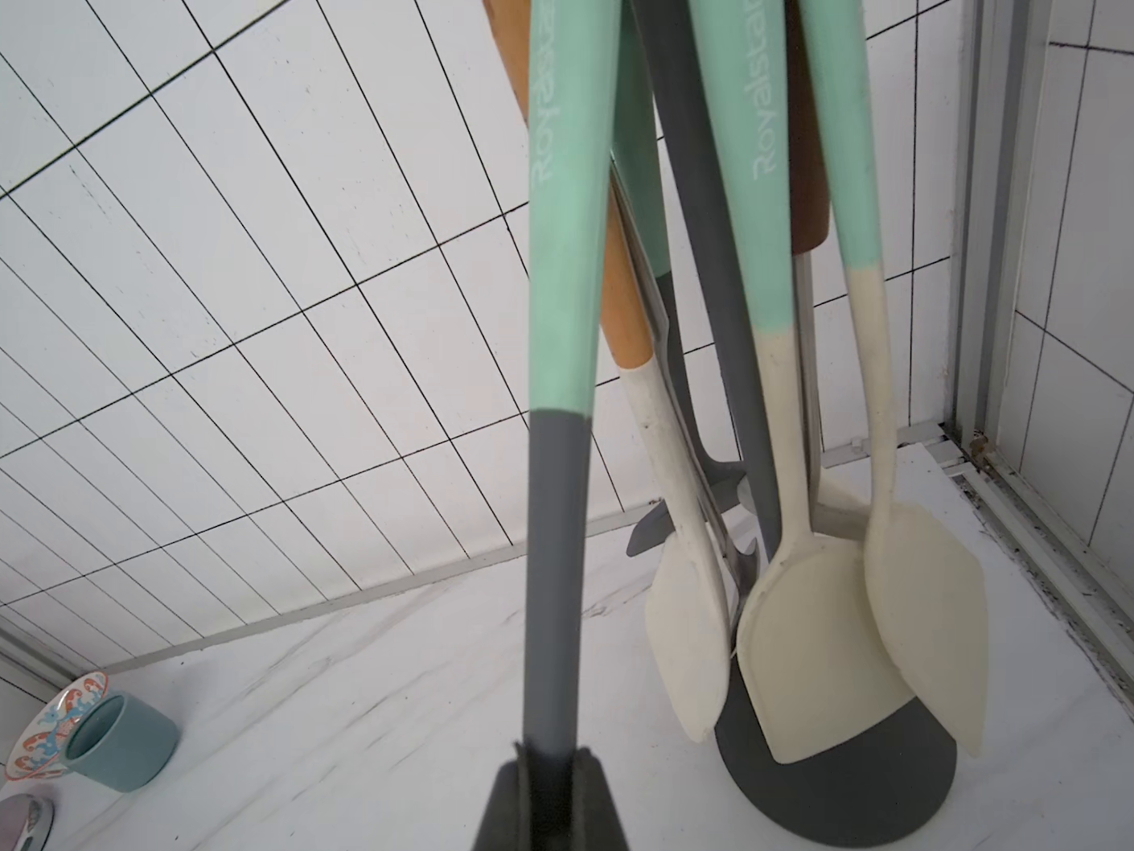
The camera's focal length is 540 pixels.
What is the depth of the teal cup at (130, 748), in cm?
56.9
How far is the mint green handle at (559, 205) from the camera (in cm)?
7.1
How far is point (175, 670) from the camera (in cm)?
68.9
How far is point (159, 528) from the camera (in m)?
0.630
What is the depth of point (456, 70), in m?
0.357
